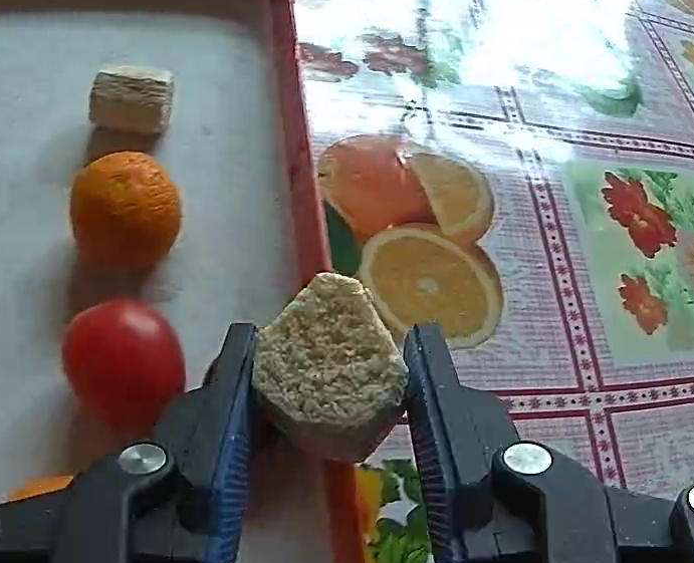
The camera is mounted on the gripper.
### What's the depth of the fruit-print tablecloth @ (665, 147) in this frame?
roughly 0.266 metres

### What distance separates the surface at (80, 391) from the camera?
roughly 0.141 metres

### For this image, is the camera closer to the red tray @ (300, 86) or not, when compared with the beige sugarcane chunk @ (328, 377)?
nope

